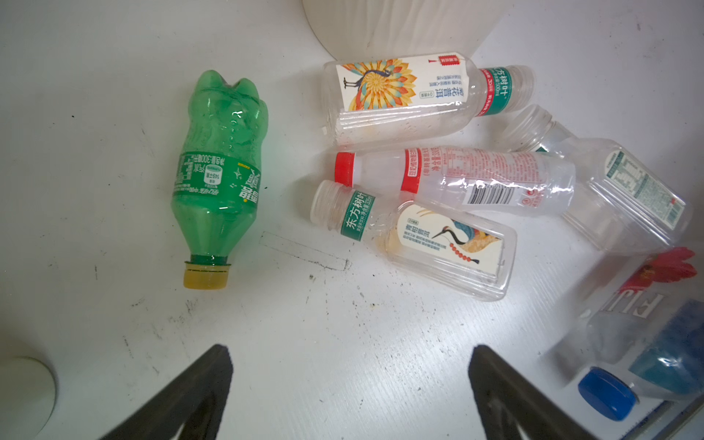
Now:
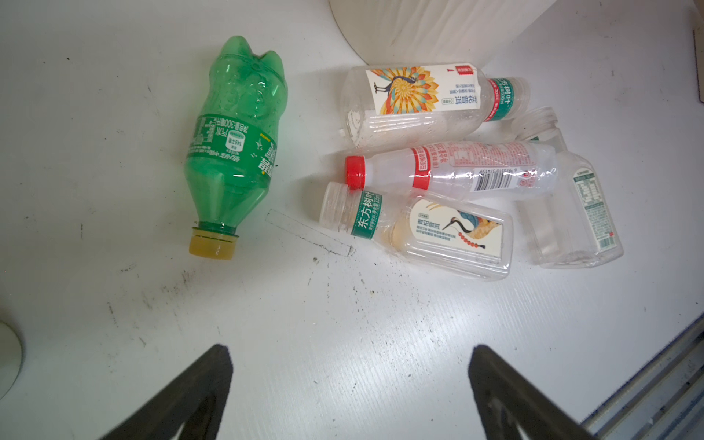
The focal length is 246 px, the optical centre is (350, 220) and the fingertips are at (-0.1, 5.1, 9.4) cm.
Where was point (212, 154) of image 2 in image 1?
[192, 191]
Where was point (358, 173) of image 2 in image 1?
[347, 170]
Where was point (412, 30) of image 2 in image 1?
[384, 25]
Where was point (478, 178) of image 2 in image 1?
[473, 189]
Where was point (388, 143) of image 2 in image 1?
[370, 140]
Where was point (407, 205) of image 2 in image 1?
[397, 210]
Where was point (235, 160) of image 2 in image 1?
[215, 193]
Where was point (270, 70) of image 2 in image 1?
[246, 96]
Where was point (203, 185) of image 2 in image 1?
[190, 221]
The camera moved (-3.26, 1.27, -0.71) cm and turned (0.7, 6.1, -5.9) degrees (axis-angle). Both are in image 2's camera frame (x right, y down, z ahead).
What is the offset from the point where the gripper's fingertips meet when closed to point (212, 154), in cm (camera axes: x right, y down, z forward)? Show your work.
Same point in image 1: (192, 191)
Lens distortion: small
With the camera's turn undone = (192, 191) rotated by (-0.7, -6.1, 5.9) degrees = (157, 173)
Parallax in x = 157 - 212 = -55 px
Pixels from centre = 157 - 350 = -193 px
Depth = (focal length × move right - pixels from centre × move ahead) / parallax = (246 × (-3.26) - (-193) × (-0.71)) / (-55) = (-801.96 - 137.03) / (-55) = -938.99 / (-55) = 17.1 cm
Right of the camera ≈ -9.6 cm
Down from the camera ≈ -4.3 cm
From the fingertips = (right, down, depth) - fingertips = (-9.6, -4.3, 17.1) - (-0.1, 5.1, 9.4) = (-9.5, -9.4, 7.7) cm
Between the fingers? no
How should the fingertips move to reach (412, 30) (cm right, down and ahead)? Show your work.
Same point in image 1: (384, 25)
Lens distortion: small
With the camera's turn undone = (384, 25) rotated by (-0.7, -6.1, 5.9) degrees = (377, 35)
Parallax in x = 377 - 412 = -35 px
Pixels from centre = 377 - 350 = 27 px
Depth = (focal length × move right - pixels from centre × move ahead) / parallax = (246 × (-3.26) - 27 × (-0.71)) / (-35) = (-801.96 - (-19.17)) / (-35) = -782.79 / (-35) = 22.4 cm
Right of the camera ≈ 5.6 cm
Down from the camera ≈ -16.2 cm
From the fingertips = (right, down, depth) - fingertips = (5.6, -16.2, 22.4) - (-0.1, 5.1, 9.4) = (5.7, -21.3, 13.0) cm
Between the fingers? no
